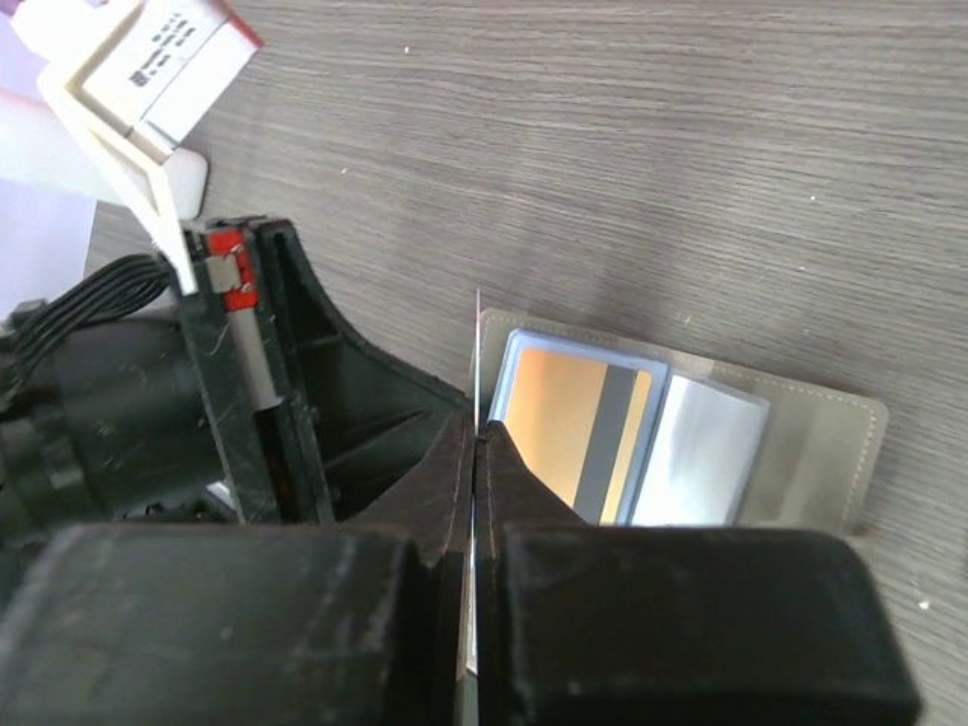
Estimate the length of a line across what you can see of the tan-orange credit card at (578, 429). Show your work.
Physical size ≈ 6.8 cm
Endpoints: (491, 408), (648, 447)
Size in pixels = sqrt((648 - 491)^2 + (447 - 408)^2) = 162 px
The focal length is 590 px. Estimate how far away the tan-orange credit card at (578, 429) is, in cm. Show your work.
Depth = focal length * physical size / size in pixels = 590 * 6.8 / 162 = 24.8 cm
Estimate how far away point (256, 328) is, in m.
0.156
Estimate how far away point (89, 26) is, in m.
0.131
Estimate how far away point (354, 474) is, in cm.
20.3
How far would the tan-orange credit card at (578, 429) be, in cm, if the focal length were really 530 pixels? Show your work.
Depth = focal length * physical size / size in pixels = 530 * 6.8 / 162 = 22.2 cm
